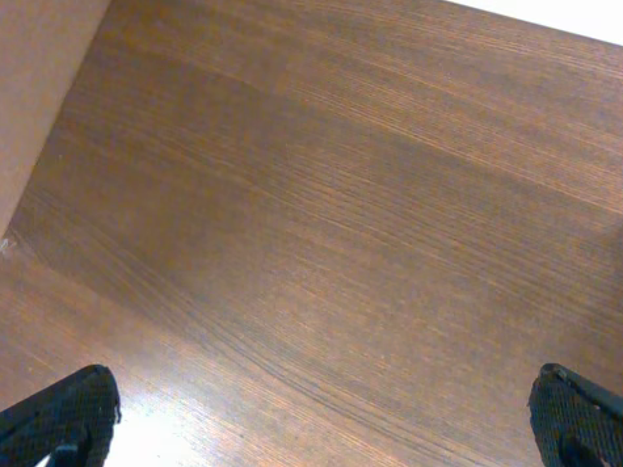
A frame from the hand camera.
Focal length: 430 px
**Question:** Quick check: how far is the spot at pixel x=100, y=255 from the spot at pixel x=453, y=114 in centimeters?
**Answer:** 41

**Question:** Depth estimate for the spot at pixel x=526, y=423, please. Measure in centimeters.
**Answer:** 36

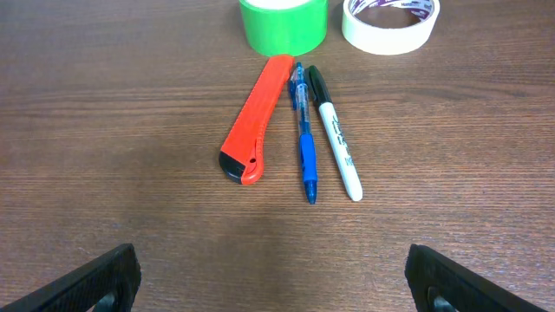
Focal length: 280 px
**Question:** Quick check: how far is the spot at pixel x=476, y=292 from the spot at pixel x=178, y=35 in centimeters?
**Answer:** 36

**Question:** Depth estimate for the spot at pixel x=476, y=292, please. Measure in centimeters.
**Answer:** 6

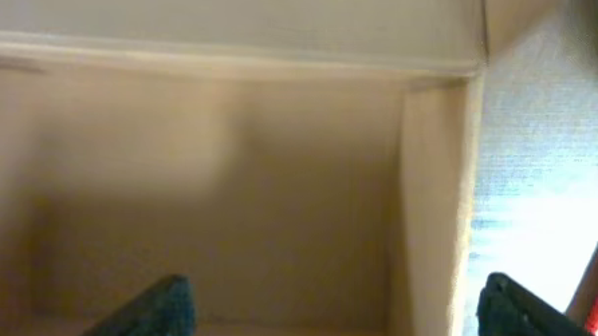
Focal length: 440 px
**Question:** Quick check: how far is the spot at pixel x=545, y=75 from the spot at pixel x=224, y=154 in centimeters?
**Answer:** 17

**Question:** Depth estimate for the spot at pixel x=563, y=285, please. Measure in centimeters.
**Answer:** 24

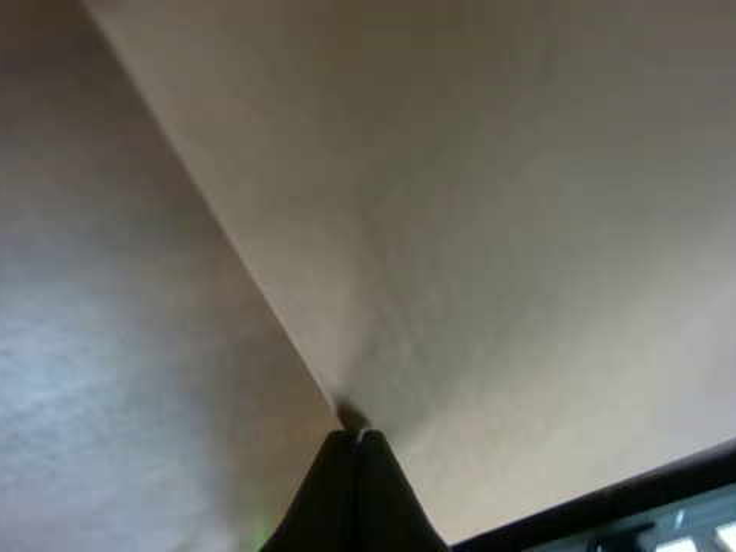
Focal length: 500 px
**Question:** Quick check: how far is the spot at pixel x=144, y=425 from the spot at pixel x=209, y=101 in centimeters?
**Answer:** 15

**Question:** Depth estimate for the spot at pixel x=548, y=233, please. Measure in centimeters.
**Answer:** 21

